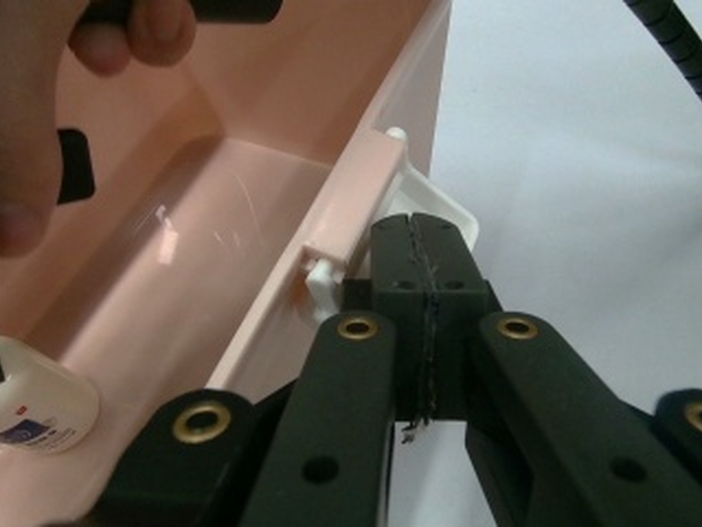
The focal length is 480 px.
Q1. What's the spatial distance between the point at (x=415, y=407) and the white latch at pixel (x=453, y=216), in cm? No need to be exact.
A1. 5 centimetres

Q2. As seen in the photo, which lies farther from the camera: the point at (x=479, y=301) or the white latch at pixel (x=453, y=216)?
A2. the white latch at pixel (x=453, y=216)

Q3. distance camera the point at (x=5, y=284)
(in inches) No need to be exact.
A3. 8 inches

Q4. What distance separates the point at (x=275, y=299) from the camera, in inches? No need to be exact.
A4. 3 inches

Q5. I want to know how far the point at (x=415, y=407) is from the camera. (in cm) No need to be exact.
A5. 8 centimetres

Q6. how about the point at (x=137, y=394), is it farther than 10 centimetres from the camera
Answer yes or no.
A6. yes

